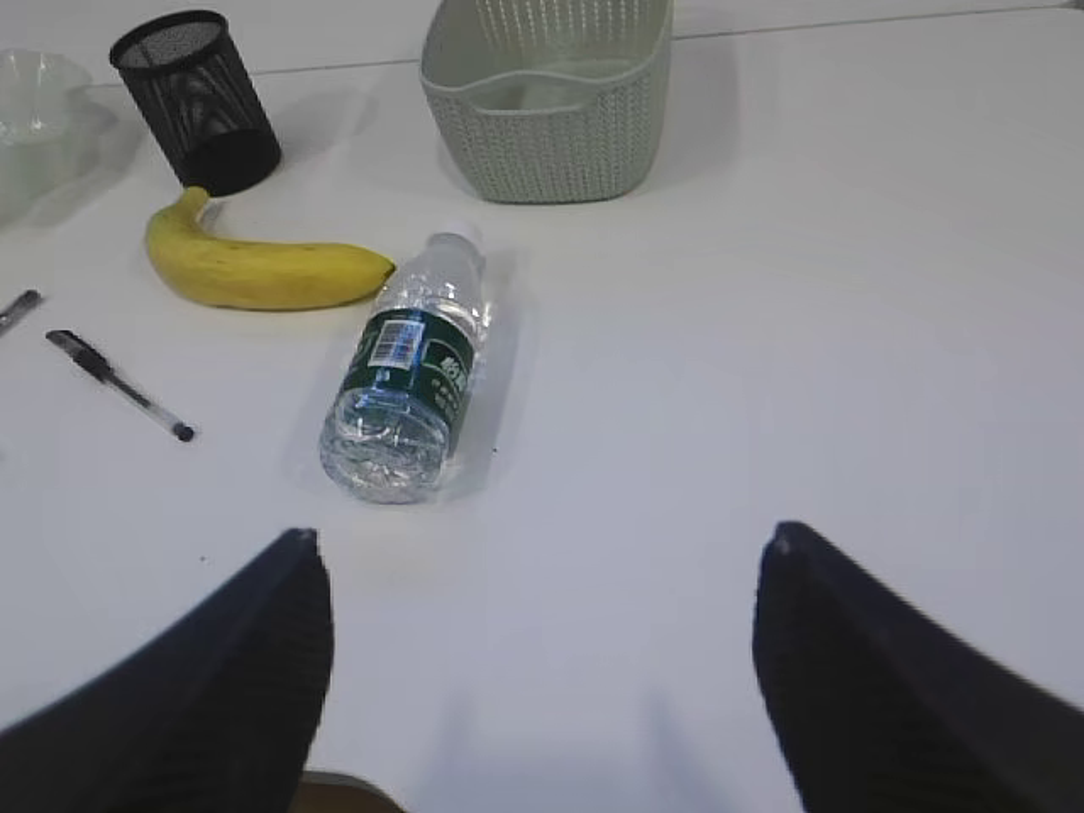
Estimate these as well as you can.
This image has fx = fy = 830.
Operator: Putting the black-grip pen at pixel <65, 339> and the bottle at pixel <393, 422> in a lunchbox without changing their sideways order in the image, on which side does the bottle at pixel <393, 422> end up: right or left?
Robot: Right
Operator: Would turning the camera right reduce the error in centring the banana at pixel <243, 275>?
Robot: No
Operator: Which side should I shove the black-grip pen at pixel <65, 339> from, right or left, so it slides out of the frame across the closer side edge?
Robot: Right
